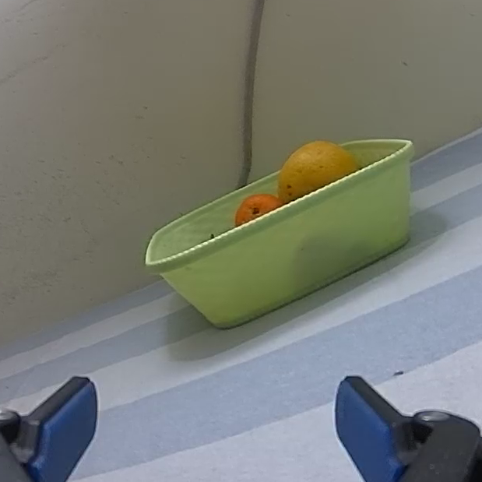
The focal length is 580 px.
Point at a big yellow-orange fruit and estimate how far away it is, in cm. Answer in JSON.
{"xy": [315, 164], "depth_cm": 38.5}
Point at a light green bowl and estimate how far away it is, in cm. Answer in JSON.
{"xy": [233, 273], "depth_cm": 30.7}
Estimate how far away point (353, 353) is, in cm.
23.8
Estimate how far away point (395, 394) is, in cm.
19.8
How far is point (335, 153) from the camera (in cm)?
38.9
